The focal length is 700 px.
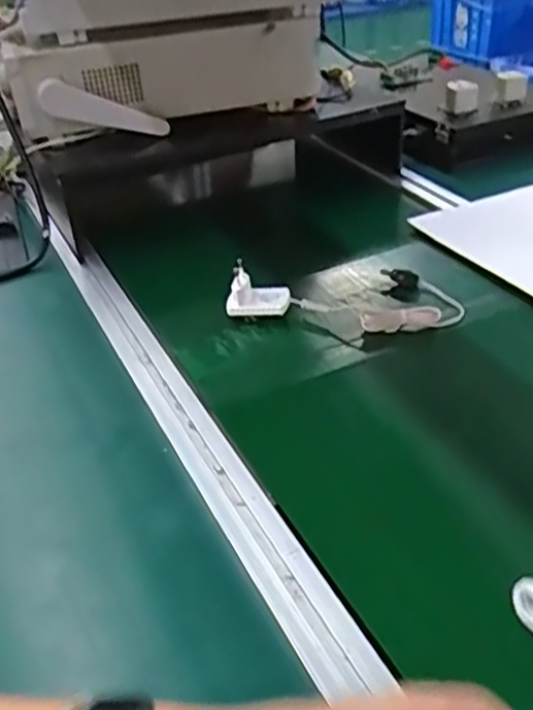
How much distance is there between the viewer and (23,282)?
79.5 centimetres

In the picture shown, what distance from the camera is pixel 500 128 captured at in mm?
1031

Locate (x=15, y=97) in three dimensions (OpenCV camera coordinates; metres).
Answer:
(-0.283, -0.288, 0.827)

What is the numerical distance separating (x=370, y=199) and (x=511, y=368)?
0.614m

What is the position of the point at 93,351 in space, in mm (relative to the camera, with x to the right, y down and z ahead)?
(-164, -2, 672)

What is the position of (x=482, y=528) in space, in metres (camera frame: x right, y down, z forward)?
(0.184, 0.147, 0.585)

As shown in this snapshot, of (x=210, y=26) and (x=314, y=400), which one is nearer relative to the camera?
(x=314, y=400)

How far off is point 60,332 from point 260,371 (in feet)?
0.672

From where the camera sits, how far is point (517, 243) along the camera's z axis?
2.676 feet

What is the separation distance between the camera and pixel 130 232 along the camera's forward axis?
0.979 m

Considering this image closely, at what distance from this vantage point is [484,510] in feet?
1.924

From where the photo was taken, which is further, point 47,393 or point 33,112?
point 33,112

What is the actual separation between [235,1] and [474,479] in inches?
24.78

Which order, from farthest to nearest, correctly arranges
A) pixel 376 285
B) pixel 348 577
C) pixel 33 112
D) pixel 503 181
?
pixel 503 181, pixel 33 112, pixel 376 285, pixel 348 577

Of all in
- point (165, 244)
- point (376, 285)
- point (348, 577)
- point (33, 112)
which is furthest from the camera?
point (165, 244)

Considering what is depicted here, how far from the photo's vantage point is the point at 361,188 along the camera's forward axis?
3.827 feet

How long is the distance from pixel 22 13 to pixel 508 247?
1.966 ft

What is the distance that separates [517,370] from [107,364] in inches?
14.36

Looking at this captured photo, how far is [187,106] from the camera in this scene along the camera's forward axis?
895 mm

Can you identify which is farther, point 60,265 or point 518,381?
point 60,265

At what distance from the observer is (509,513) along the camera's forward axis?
582 millimetres

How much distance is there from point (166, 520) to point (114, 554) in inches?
1.86

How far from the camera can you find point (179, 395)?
24.04 inches
